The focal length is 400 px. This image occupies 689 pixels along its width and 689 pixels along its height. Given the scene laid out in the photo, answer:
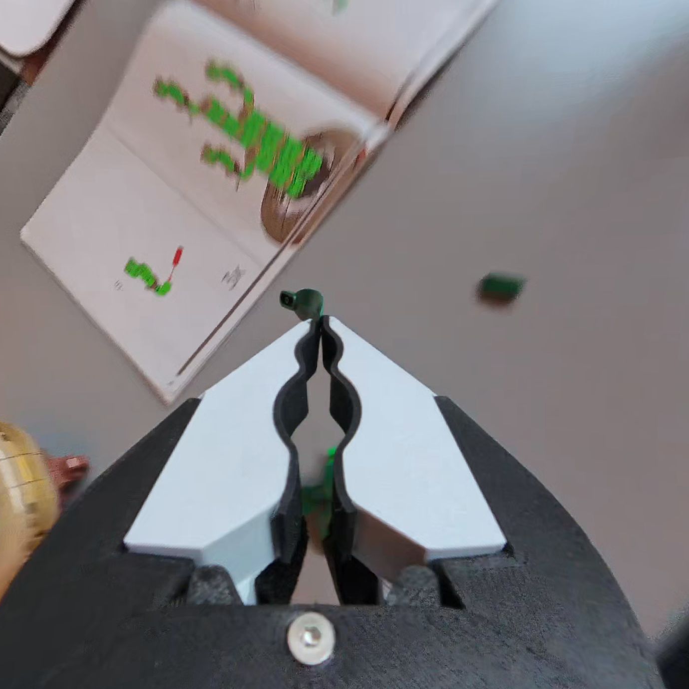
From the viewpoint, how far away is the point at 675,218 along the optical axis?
0.613 feet

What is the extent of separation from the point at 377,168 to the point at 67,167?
0.723 feet

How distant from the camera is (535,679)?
1.82 inches

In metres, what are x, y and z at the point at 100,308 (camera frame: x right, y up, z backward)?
(-0.158, 0.023, -0.251)

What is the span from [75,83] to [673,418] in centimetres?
41.1

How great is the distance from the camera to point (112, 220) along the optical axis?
10.17 inches

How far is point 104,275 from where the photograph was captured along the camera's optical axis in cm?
25.4

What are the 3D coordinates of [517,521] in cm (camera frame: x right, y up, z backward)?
(2.9, -3.0, -6.9)

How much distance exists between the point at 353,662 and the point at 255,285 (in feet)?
0.664

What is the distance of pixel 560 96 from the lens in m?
0.204

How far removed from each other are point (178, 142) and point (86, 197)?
0.076 metres

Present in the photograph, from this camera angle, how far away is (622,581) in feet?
0.563

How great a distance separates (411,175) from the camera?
21.7cm

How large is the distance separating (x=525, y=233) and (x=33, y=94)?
1.167ft

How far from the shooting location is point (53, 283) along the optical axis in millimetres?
264

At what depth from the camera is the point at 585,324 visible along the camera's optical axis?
0.189 meters

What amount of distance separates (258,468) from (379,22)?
0.254m

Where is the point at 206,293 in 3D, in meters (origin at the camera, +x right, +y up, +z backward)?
(-0.083, 0.030, -0.235)
